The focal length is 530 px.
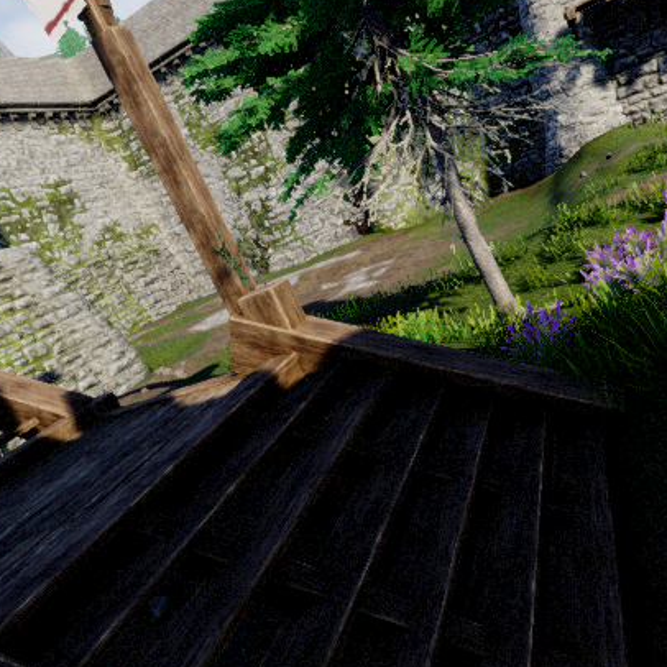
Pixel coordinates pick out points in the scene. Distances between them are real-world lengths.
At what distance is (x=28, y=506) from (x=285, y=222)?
28.0 m

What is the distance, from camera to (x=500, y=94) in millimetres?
23482

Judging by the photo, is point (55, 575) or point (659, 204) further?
point (659, 204)

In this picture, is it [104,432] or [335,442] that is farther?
[104,432]

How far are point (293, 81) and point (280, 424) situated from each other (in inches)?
176

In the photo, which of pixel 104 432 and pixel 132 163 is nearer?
pixel 104 432

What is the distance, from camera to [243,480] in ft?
10.0

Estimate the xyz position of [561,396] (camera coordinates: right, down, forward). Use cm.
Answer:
(163, 44, 361)

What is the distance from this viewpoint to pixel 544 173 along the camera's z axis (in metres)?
24.1

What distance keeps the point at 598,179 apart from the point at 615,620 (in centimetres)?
1471

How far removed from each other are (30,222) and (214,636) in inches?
1198

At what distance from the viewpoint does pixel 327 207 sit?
29426 millimetres

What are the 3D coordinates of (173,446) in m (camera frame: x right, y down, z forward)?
(-0.96, 0.68, 3.47)

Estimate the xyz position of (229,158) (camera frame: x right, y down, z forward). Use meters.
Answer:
(-5.85, -10.27, 30.67)

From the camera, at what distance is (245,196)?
3124 cm

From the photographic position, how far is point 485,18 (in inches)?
884

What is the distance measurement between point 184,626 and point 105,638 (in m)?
0.29

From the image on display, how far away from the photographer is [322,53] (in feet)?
21.9

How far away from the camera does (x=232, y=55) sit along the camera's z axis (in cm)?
628

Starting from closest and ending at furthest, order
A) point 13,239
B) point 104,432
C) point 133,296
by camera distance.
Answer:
point 104,432, point 13,239, point 133,296

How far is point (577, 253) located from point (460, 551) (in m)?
8.12

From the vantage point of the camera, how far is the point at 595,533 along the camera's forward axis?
2.75m

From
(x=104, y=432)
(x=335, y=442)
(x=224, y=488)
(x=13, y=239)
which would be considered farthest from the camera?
(x=13, y=239)
